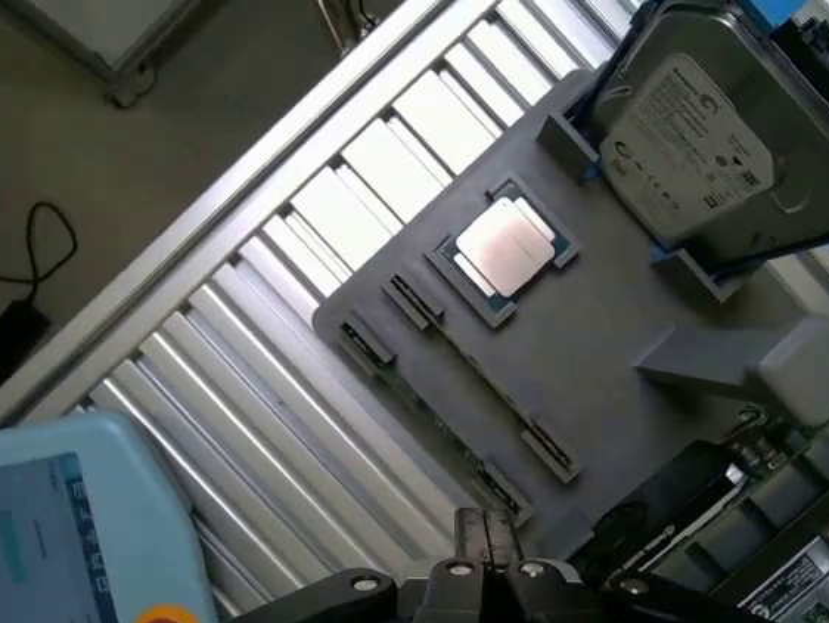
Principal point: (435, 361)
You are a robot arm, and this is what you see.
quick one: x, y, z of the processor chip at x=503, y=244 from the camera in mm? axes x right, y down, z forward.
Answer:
(36, -61, 306)
